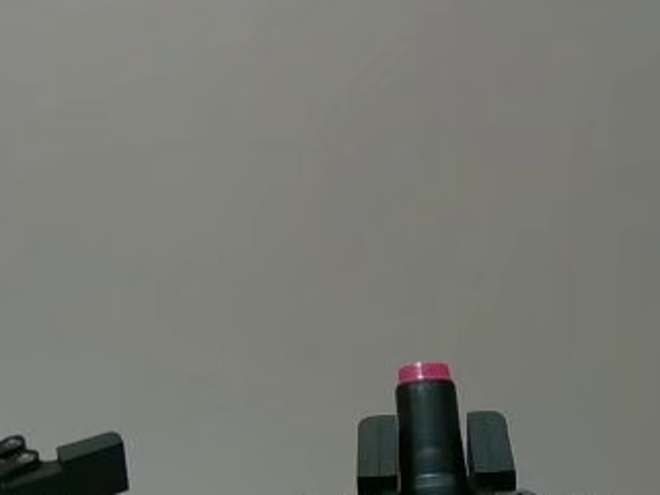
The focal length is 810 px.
1. Can you tell how far the red cap @ [422, 374] is from the camera? (Unit: inches) No need to be exact.
Depth: 6 inches.
2. Along the viewing direction, how far away is the surface at [221, 440]? (Unit: inches) No need to be exact.
Estimated at 18 inches.
3. Can you tell how far the surface at [292, 183] is from the camera? (Unit: inches) No need to be exact.
Its depth is about 16 inches.
4. Is the separation between the surface at [237, 257] and the camera under 8 inches? (yes/no)
no
5. Camera distance of the surface at [77, 7]? (Unit: inches) No need to be exact.
The camera is 18 inches from the surface at [77, 7].
6. depth of the surface at [383, 294]
(Unit: inches) No need to be exact.
The depth is 15 inches.
7. How far is the red cap @ [422, 374] from the surface at [3, 105]? (Unit: inches) No need to be exact.
Best guess: 16 inches.
8. the camera and the surface at [124, 109] less than 10 inches apart? (yes/no)
no
